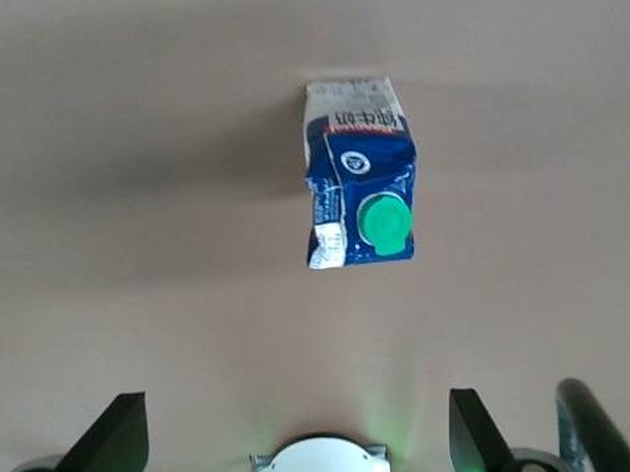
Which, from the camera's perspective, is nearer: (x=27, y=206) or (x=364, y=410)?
(x=27, y=206)

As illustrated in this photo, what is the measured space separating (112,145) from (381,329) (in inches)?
14.02

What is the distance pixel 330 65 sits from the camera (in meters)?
0.455

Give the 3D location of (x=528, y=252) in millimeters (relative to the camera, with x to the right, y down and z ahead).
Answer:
(236, 18, 560)

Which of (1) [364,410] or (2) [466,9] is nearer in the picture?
(2) [466,9]

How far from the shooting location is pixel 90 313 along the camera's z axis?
1.928ft

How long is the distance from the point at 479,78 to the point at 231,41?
0.745 ft

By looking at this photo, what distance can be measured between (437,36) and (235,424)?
1.750 ft

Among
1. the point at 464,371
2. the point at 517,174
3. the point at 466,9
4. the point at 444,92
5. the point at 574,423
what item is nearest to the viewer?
the point at 574,423

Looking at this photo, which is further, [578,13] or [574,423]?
[578,13]

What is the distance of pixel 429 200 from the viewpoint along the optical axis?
52.6cm

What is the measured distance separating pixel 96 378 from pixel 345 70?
1.548 ft

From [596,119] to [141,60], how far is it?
43.1 cm

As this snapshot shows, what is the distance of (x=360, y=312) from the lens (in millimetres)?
597

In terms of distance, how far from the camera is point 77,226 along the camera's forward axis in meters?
0.531

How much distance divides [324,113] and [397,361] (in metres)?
0.370

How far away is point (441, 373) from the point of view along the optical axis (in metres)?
0.649

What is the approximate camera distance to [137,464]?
0.145 m

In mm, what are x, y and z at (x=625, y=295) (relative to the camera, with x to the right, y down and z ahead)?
(366, 70, 593)

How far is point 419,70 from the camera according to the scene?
1.502 ft

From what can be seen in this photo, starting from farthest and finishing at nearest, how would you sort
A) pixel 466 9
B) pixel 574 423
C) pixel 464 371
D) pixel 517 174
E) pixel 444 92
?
pixel 464 371
pixel 517 174
pixel 444 92
pixel 466 9
pixel 574 423

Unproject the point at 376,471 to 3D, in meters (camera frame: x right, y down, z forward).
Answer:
(0.083, 0.318, 0.704)

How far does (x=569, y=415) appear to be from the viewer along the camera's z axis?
136 millimetres
